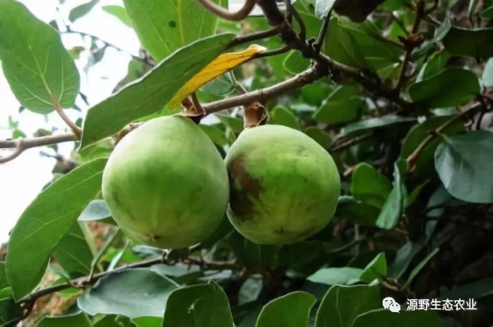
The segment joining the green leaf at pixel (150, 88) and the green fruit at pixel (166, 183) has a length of 1.6 inches.
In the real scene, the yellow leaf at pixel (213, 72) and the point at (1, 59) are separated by 4.3 inches, point to point.
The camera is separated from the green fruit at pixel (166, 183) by 14.1 inches.
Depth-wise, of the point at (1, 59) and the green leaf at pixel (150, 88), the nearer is the green leaf at pixel (150, 88).
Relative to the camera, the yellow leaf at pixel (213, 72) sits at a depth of 15.5 inches.
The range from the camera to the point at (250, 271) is 22.6 inches.
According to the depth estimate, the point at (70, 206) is 16.7 inches from the camera.
